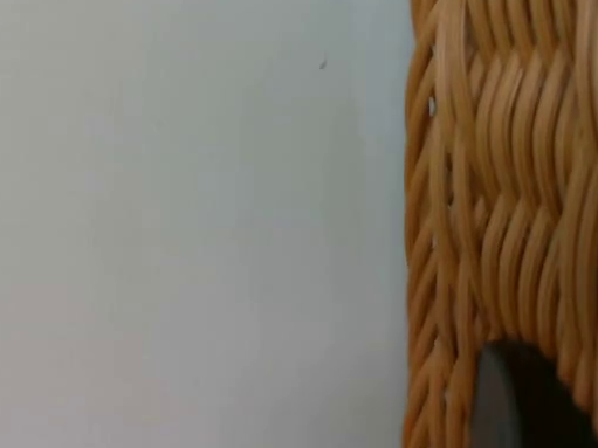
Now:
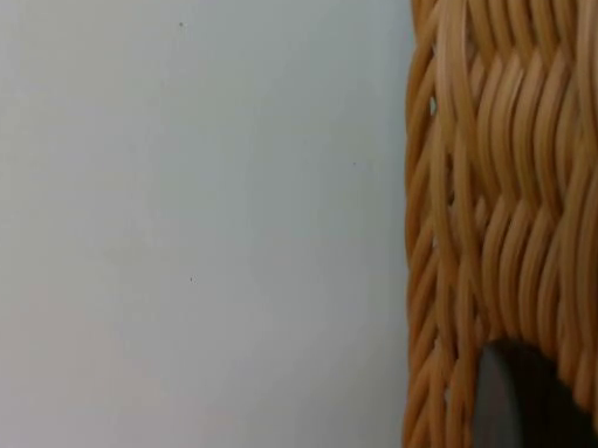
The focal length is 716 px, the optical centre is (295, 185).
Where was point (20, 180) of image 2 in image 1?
out of view
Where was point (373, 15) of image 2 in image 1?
out of view
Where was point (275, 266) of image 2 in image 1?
[69, 241]
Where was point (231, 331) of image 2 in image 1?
[9, 321]
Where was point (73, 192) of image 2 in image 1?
out of view
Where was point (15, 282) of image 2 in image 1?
out of view
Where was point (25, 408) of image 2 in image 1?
out of view
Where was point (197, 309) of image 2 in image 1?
out of view
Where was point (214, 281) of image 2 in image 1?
out of view
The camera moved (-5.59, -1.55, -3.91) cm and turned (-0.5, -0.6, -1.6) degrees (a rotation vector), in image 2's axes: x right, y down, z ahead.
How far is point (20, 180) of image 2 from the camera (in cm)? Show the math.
Same point in image 1: out of view, so can't triangulate
Depth ≈ 19.8 cm
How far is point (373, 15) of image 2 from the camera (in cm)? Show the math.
Same point in image 1: out of view, so can't triangulate
Depth ≈ 25.8 cm
